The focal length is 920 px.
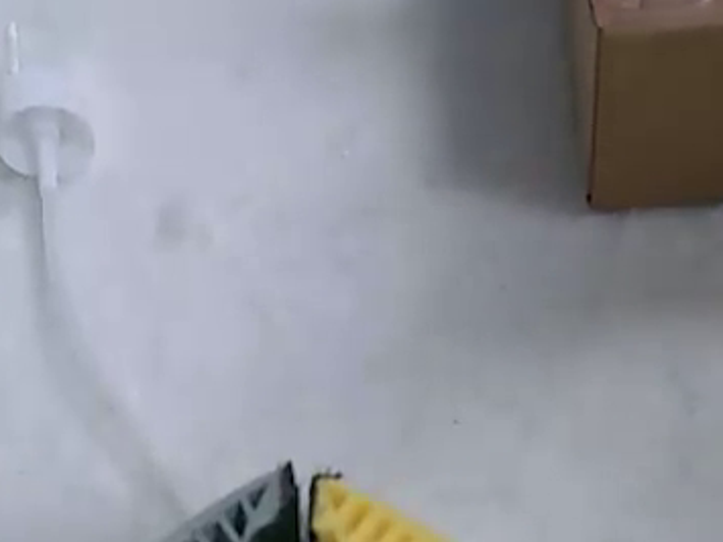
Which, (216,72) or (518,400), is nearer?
(518,400)

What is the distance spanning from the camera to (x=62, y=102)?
26.2cm

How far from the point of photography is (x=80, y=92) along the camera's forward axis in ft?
0.86

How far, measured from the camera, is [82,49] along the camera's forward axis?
0.896 ft

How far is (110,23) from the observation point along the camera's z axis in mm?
278

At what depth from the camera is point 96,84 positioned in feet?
0.87

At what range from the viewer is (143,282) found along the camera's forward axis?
0.738ft

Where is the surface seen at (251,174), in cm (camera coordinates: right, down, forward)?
(-2.8, -2.5, 23.9)

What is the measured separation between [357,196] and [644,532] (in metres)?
0.10

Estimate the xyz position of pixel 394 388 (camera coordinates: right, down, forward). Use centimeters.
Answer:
(0.7, 2.6, 19.9)

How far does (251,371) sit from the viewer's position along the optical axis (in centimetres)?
20.7

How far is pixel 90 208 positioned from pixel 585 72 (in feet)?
0.42

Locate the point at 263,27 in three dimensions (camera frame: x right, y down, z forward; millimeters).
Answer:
(-28, -69, 268)

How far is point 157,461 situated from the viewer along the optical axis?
197 millimetres

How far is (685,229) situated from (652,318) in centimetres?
2.5

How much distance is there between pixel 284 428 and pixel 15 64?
147 millimetres

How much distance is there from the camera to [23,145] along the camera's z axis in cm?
25.4

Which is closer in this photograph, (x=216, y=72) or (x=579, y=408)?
(x=579, y=408)

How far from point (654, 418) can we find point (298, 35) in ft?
0.48

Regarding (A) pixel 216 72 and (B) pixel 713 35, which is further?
(A) pixel 216 72

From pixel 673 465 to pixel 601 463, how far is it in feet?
0.04
